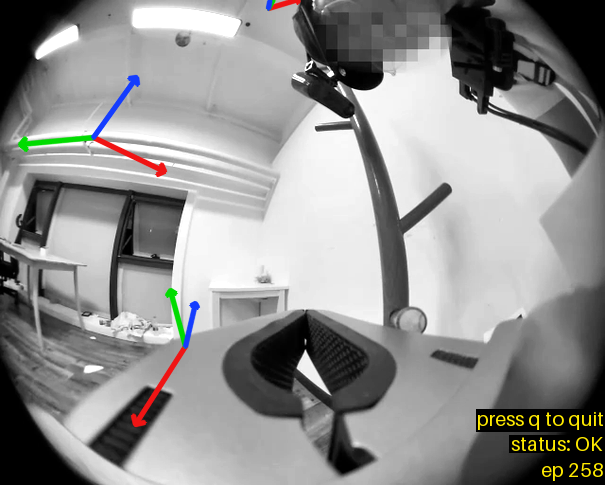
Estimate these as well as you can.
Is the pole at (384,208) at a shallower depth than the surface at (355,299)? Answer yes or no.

yes

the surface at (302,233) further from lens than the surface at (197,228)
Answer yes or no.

no

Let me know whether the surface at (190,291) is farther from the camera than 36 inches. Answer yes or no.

yes

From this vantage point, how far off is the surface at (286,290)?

The surface at (286,290) sits about 47.7 inches away.

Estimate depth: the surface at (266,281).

Roughly 61.3 inches.

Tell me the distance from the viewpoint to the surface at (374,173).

4.9 inches from the camera.

